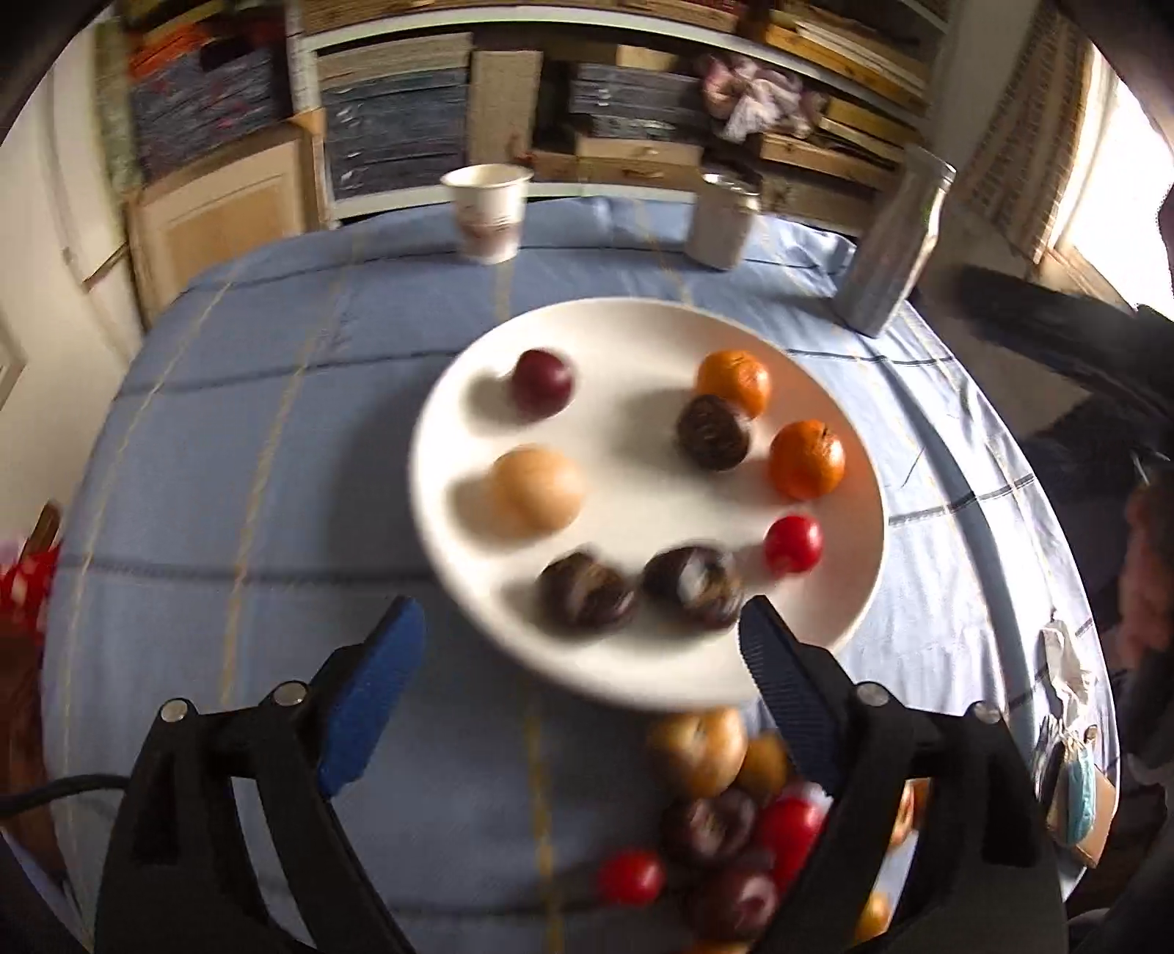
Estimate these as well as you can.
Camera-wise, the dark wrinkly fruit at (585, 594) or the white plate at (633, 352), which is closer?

The dark wrinkly fruit, it seems.

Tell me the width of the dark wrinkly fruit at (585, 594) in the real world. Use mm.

Something like 40 millimeters.

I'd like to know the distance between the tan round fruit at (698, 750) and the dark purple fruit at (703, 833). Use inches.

Looks like 1.6 inches.

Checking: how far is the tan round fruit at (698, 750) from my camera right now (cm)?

The tan round fruit at (698, 750) sits about 14.6 centimeters away.

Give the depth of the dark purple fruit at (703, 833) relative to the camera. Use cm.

Maybe 13.5 centimeters.

